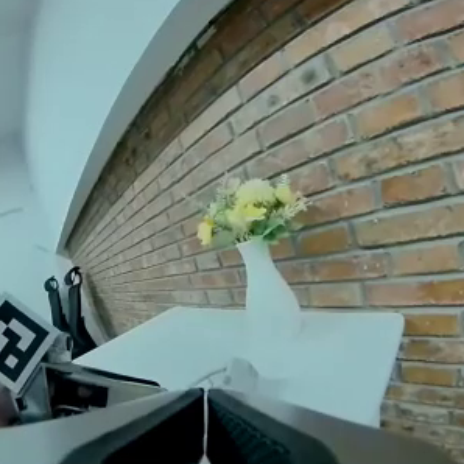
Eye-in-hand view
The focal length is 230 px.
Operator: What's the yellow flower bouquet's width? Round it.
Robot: 10 cm.
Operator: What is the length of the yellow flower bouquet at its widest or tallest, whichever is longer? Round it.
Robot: 17 cm.
